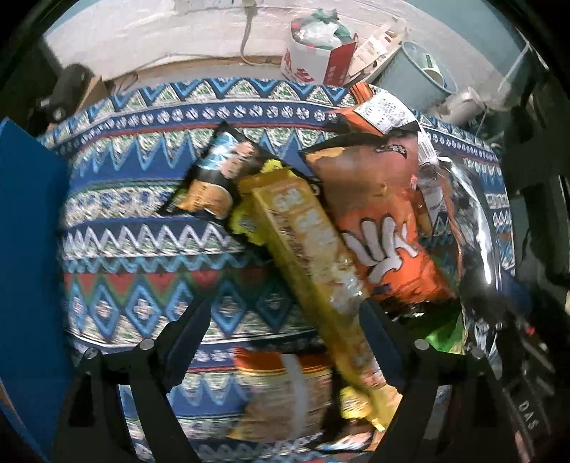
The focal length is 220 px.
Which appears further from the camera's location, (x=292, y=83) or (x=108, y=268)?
(x=292, y=83)

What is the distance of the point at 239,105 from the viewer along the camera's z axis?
169 mm

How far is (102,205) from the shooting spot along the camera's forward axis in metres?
0.132

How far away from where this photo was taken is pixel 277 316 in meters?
0.178

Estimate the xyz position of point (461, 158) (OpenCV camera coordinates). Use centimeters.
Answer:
(29.6, -13.6, 25.5)

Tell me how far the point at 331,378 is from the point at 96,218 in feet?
0.741

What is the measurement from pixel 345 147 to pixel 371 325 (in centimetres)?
13.3

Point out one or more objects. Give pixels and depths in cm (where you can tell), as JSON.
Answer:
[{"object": "yellow box", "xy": [310, 249]}, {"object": "orange bag", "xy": [378, 214], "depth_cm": 14.3}]

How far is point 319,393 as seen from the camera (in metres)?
0.133

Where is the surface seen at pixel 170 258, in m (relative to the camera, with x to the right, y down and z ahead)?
(-0.089, 0.014, 0.156)

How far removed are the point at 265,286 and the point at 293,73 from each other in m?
0.592

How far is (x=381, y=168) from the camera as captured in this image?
0.476 feet

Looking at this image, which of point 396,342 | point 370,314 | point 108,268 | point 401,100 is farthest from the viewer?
point 401,100

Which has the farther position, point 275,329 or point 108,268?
point 275,329

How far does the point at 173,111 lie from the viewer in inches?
6.07

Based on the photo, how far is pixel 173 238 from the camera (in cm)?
15.8

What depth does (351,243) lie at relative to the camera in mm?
149
